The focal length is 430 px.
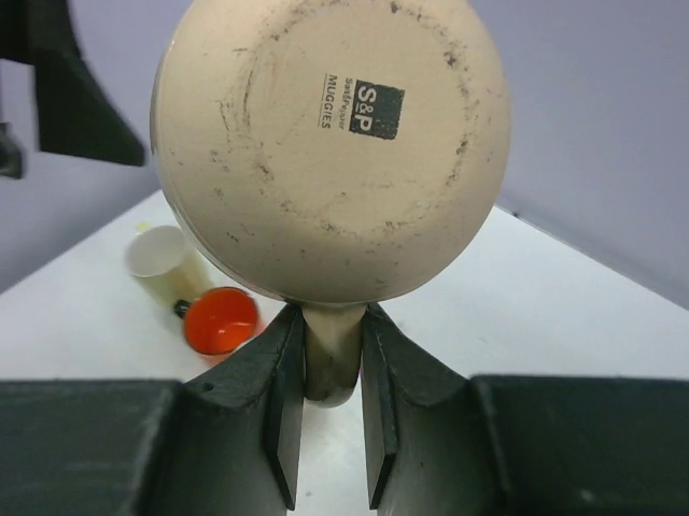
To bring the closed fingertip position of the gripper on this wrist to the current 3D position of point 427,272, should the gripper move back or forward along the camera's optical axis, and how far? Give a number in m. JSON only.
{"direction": "back", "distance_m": 0.046}

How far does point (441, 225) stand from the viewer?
95 millimetres

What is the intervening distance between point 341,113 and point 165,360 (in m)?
0.54

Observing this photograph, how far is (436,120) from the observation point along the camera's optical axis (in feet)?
0.29

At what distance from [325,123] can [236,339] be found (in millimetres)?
496

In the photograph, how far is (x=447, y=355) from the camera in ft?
1.72

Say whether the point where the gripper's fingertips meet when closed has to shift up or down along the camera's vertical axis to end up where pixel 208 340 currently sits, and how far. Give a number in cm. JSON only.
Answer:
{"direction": "down", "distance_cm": 8.5}

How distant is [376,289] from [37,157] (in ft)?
2.27

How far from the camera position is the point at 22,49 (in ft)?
0.80

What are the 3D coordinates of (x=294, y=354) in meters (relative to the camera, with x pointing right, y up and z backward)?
(-0.011, -0.023, -0.102)

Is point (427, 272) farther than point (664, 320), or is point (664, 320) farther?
point (664, 320)

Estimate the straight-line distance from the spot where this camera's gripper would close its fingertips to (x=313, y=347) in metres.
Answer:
0.03

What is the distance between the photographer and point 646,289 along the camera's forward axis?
0.56 metres

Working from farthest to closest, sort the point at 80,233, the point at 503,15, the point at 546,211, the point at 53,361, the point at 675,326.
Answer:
the point at 80,233
the point at 546,211
the point at 53,361
the point at 675,326
the point at 503,15

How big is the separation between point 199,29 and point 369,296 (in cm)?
6.8

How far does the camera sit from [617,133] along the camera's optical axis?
47.6 cm

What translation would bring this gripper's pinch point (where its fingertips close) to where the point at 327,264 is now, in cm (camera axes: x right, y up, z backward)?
(0.0, 1.7, 5.4)

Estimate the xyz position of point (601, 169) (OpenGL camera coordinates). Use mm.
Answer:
(319, 108, -517)

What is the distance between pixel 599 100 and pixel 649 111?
1.99 inches

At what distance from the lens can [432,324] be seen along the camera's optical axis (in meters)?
0.55

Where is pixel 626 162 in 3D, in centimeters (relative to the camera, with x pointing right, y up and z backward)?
(33.2, 11.0, -49.1)

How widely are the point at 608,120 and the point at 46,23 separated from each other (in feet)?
1.73

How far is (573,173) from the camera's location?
549 mm

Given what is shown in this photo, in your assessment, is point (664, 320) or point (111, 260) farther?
point (111, 260)

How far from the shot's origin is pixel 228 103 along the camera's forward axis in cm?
8.3

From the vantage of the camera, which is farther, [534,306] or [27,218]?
[27,218]

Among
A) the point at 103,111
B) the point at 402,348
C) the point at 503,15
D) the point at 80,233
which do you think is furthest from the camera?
the point at 80,233
